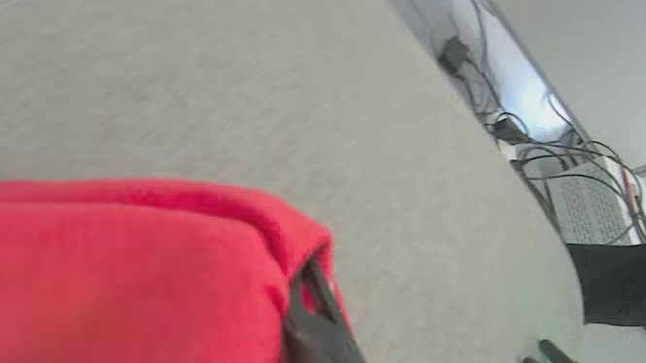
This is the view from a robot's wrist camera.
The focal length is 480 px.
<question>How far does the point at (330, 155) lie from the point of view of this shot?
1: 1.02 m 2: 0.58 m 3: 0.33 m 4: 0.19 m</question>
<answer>3</answer>
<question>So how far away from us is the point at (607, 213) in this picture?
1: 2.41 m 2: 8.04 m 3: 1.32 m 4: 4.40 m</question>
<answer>3</answer>
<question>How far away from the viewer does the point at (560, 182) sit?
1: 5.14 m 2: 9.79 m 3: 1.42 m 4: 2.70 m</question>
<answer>3</answer>
